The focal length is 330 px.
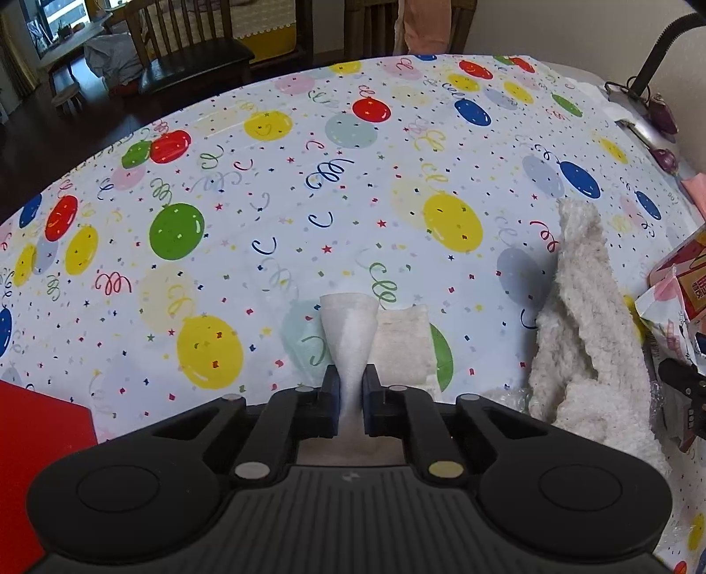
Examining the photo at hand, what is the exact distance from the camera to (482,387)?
6.72 inches

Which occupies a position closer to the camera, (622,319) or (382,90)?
(622,319)

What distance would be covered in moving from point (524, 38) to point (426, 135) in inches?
29.38

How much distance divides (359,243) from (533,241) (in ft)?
0.429

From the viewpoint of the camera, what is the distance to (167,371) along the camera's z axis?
0.164 m

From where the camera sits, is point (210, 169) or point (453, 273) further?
point (210, 169)

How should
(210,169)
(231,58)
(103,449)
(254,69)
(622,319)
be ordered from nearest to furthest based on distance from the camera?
(103,449)
(622,319)
(210,169)
(231,58)
(254,69)

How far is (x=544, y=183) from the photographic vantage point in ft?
0.810

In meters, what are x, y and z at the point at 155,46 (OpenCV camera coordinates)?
(-0.821, -1.042, 0.913)

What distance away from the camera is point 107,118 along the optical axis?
1.429 m

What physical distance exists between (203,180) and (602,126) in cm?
50.0

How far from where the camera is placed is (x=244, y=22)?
1.060 m

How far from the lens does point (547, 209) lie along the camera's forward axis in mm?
233

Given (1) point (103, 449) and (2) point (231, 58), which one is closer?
(1) point (103, 449)

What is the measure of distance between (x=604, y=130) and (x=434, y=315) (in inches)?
15.94

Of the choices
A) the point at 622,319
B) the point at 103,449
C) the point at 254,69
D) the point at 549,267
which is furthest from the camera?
the point at 254,69

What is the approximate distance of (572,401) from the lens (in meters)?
0.134

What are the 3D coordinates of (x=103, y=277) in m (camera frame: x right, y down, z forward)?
(-0.175, -0.011, 0.186)

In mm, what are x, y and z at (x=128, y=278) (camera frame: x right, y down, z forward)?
(-150, -10, 187)

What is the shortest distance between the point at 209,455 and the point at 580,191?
1.116ft

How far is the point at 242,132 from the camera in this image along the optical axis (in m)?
0.250

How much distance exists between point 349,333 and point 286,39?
173.3cm

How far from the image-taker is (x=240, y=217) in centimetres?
21.1
